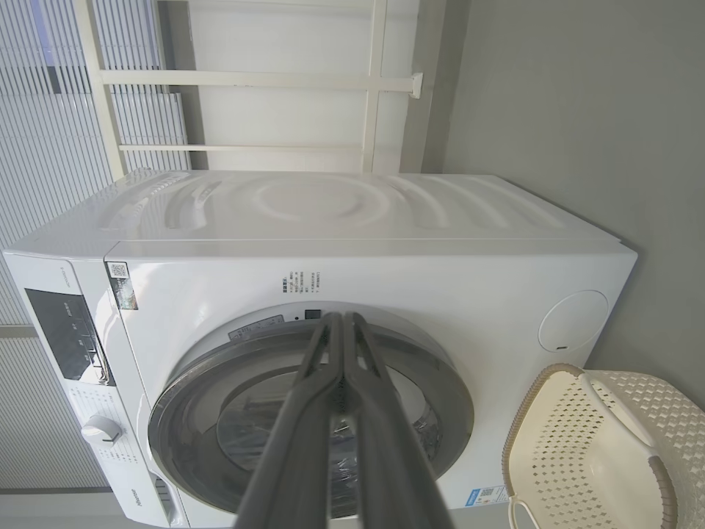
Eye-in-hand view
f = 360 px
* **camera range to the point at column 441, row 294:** 1.6 ft.
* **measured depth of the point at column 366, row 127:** 4.2 ft.
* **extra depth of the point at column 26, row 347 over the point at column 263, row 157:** 0.8 ft.
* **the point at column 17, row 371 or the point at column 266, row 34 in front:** The point at column 266, row 34.
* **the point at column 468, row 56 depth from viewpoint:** 3.5 ft.
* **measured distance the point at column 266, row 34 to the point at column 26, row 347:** 5.8 ft.
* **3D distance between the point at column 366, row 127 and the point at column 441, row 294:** 3.1 ft.
